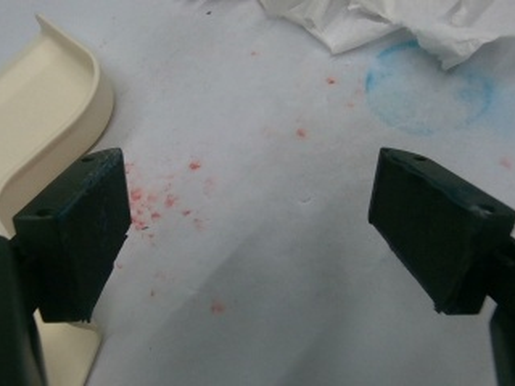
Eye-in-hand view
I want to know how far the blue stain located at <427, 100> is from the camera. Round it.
14 cm
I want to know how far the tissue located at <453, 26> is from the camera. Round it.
14 cm
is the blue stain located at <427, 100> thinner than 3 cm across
no
